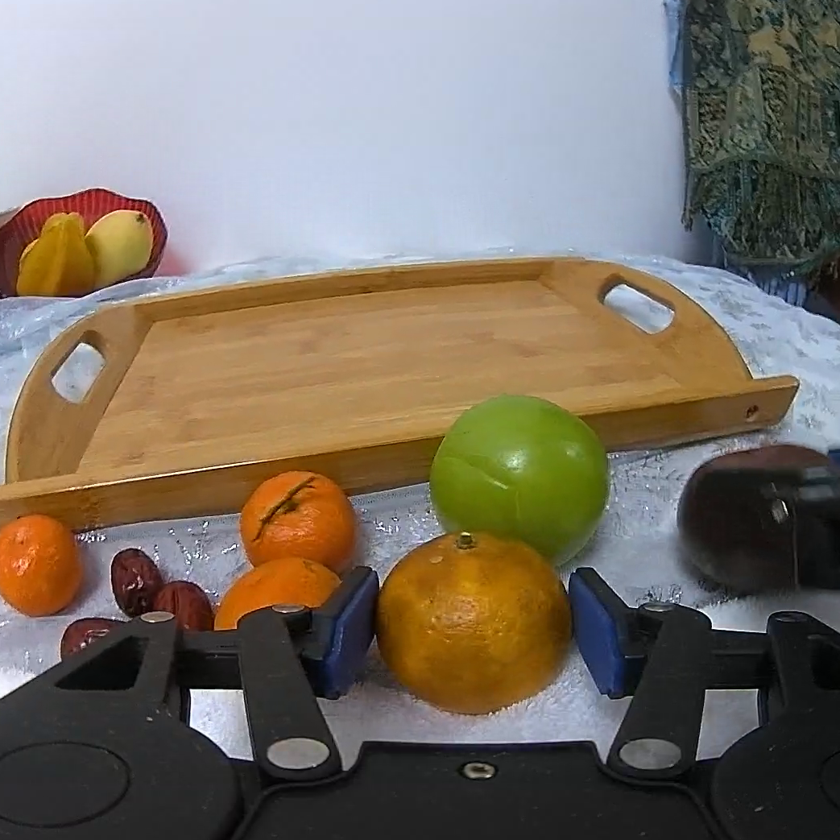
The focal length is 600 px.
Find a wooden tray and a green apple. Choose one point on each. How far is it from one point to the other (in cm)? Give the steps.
Wooden tray: pixel (344, 375), depth: about 30.7 cm
Green apple: pixel (519, 466), depth: about 17.4 cm
Gap in the image plane: about 9.1 cm
Depth gap = 30.7 - 17.4 = 13.3 cm
Distance = sqrt(gap in the image plane^2 + depth gap^2) = sqrt(9.1^2 + 13.3^2) = 16.1 cm
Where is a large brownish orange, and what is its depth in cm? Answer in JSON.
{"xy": [473, 611], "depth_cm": 13.1}
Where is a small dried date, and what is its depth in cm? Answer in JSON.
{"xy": [134, 575], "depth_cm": 16.6}
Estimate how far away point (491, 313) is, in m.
0.391
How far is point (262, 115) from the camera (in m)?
0.637
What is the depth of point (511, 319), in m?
0.383
